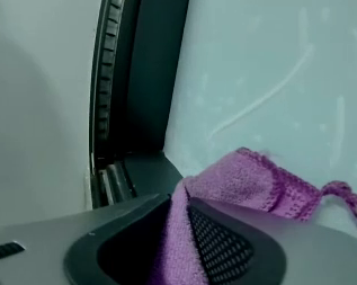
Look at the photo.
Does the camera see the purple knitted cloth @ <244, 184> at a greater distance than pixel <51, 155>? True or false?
false

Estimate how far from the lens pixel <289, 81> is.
approximately 7.7 cm

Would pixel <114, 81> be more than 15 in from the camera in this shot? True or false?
false

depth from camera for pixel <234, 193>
approximately 11.2 cm

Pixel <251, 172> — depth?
approximately 10.6 cm

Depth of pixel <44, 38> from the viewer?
approximately 17.5 cm

